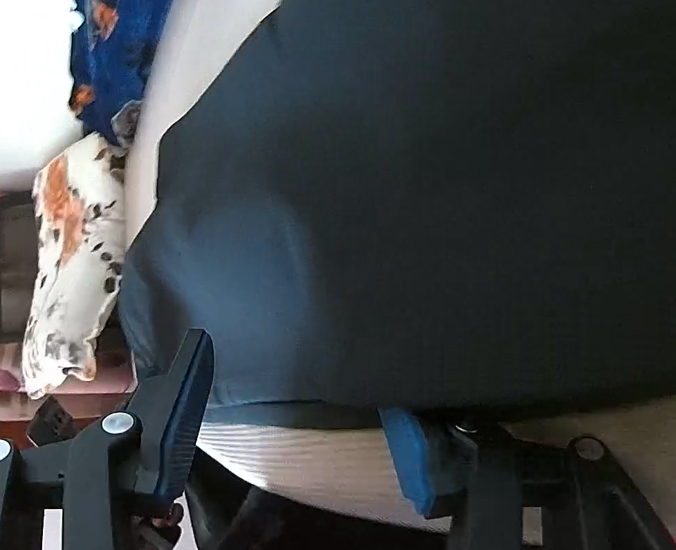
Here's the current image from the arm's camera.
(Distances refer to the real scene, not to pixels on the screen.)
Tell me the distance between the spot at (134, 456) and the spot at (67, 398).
1.278 m
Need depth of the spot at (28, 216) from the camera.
1.005 m
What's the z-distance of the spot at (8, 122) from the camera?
0.779 m
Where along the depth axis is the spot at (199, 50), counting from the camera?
0.324 m
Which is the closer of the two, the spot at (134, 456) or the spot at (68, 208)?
The spot at (134, 456)
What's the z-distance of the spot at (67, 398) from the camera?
1.042 m
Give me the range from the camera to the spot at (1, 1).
0.469 m
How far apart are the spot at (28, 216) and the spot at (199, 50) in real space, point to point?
1.048 m
